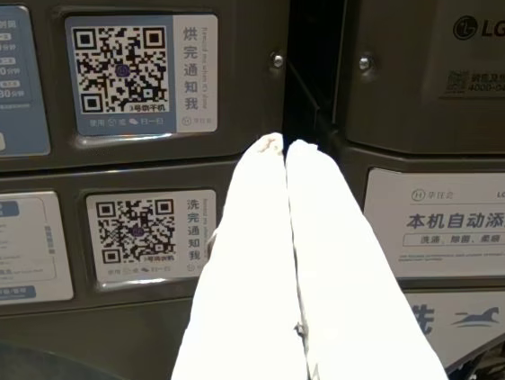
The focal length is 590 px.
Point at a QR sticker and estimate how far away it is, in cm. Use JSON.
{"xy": [119, 50], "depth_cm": 39.8}
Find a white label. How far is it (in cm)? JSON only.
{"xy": [464, 224], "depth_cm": 49.3}
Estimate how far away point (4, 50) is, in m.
0.381
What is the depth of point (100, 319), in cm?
51.3
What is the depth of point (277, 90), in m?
0.451
